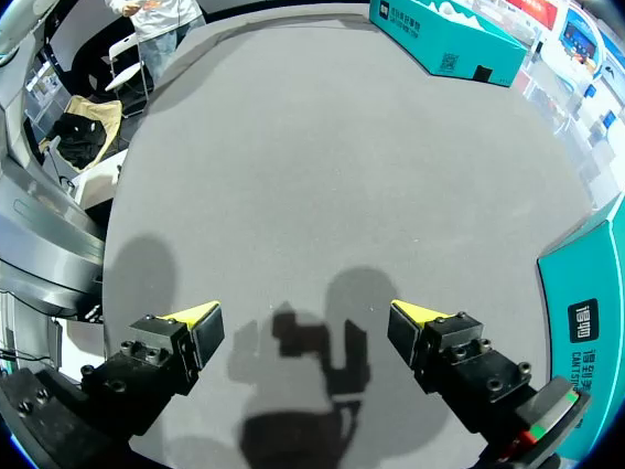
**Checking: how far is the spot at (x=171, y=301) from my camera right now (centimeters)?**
From where the picture was taken, the spot at (x=171, y=301) is about 22.3 centimeters away.

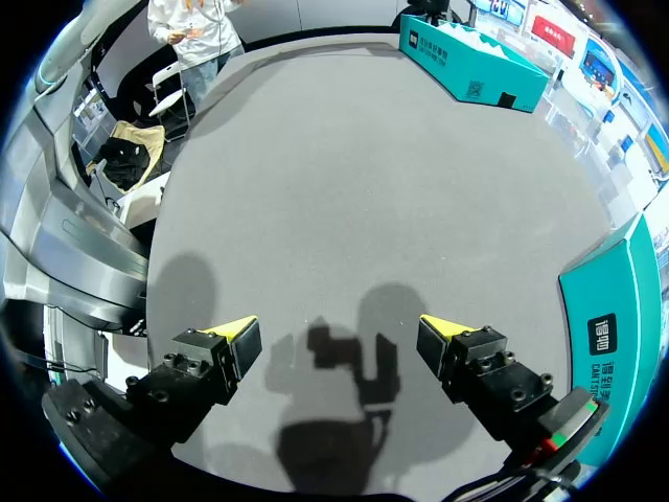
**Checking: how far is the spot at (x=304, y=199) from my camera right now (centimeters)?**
From where the picture was taken, the spot at (x=304, y=199) is about 27.8 centimeters away.

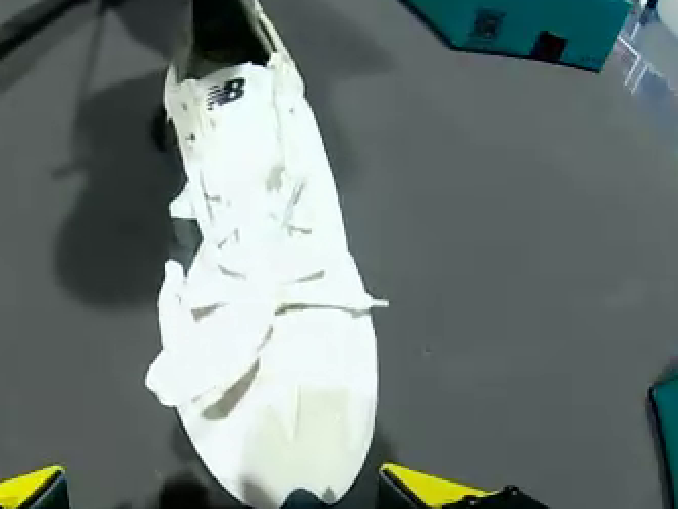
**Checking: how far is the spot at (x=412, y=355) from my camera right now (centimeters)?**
From where the picture was taken, the spot at (x=412, y=355) is about 24.9 centimeters away.

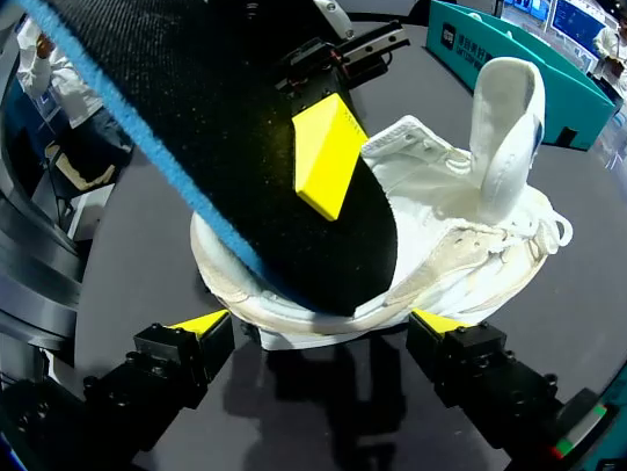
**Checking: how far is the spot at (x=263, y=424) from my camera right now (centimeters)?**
From where the picture was taken, the spot at (x=263, y=424) is about 14.6 centimeters away.

